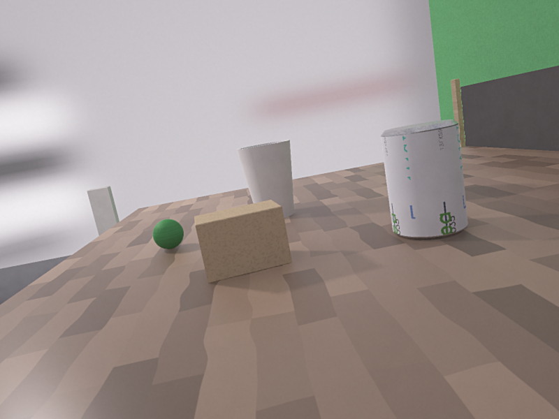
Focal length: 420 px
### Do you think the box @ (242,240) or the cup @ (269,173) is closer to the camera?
box

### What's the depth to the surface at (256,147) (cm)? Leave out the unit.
59

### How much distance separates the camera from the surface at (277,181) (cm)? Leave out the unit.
61

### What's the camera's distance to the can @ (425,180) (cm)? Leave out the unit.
39

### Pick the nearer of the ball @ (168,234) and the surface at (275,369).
surface at (275,369)

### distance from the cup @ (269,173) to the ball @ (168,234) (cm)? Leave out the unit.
17

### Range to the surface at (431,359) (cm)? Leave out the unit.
22

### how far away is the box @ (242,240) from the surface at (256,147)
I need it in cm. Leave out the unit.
23

